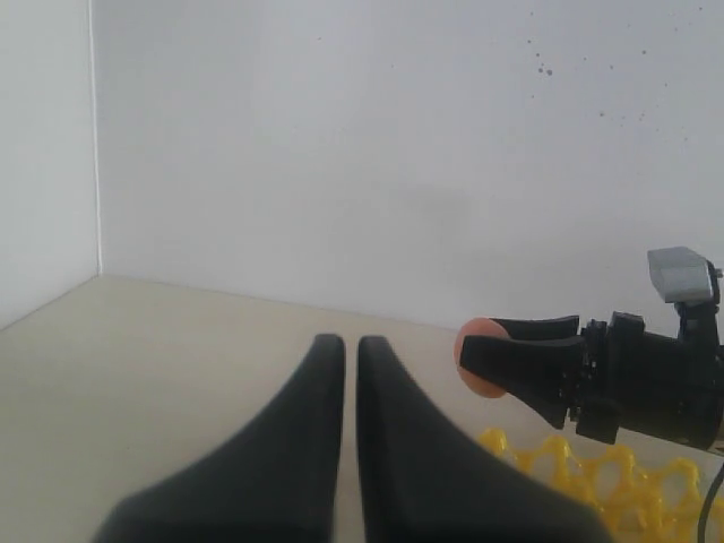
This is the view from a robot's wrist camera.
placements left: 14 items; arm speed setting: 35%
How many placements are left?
14 items

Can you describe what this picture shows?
A black robot gripper on the right holds an orange-pink, egg-like object above a yellow bumpy holder on a pale surface with plain light walls behind, while two blurry dark fingers show at the bottom.

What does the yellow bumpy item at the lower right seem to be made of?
It seems to be made of plastic.

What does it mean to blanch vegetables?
Boil them briefly, then cool them quickly.

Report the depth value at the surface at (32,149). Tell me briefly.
The depth is 0.582 metres.

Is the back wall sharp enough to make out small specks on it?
Yes, dark specks are visible.

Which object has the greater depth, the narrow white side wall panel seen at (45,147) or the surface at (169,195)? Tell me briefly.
That would be the surface at (169,195).

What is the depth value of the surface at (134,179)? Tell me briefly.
0.692 metres from the camera.

